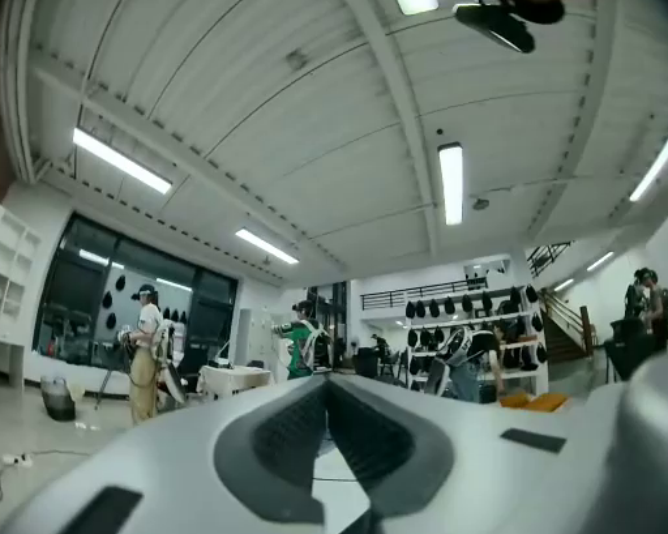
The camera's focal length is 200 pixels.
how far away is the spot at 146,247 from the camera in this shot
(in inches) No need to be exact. 110 inches
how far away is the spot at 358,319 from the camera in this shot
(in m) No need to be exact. 7.32 meters
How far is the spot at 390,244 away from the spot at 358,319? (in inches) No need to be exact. 173 inches
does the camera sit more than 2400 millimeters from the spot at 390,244 yes
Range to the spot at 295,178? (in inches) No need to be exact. 89 inches
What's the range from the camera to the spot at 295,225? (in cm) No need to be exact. 313 centimeters
